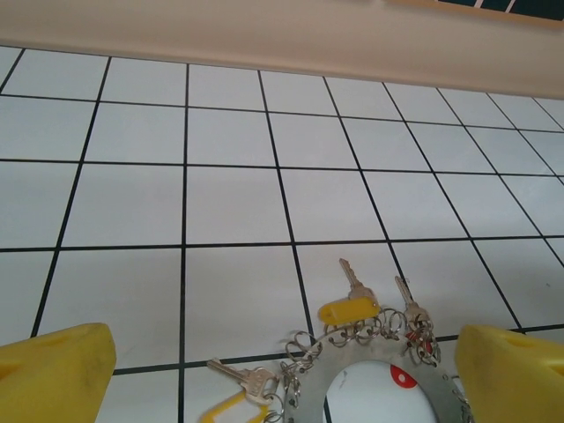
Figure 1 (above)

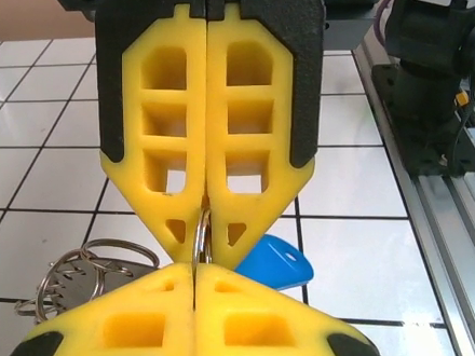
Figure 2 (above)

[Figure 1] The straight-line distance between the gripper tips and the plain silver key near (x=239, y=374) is 17.8 cm.
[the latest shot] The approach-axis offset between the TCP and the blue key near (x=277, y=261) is 3.3 cm.
